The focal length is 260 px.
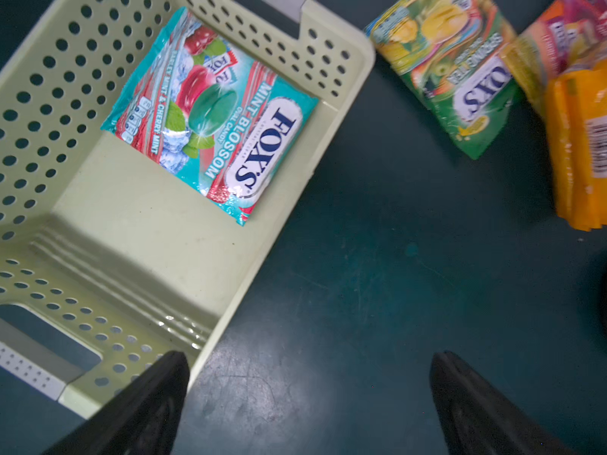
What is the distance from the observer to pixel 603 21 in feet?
0.844

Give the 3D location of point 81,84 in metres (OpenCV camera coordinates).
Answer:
(-0.179, -0.108, 0.204)

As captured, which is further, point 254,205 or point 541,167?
point 541,167

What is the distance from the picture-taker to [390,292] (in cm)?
25.8

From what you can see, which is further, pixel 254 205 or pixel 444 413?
pixel 254 205

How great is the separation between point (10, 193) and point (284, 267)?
228mm

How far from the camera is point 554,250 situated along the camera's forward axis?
26.9cm

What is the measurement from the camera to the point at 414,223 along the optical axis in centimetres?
26.4

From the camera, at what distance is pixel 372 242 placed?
0.261 m

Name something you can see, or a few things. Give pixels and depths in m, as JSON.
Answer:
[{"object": "yellow-green bag", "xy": [453, 79], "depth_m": 0.253}]

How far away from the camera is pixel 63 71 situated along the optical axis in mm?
192

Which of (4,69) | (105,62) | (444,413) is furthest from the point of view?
(105,62)

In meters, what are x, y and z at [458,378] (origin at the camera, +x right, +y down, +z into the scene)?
(0.046, 0.041, 0.076)

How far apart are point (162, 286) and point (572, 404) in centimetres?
41.9

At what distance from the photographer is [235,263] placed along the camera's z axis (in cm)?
24.8

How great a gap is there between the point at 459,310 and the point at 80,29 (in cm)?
39.8

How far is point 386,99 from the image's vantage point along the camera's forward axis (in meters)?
0.275

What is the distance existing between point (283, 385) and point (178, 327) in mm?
112
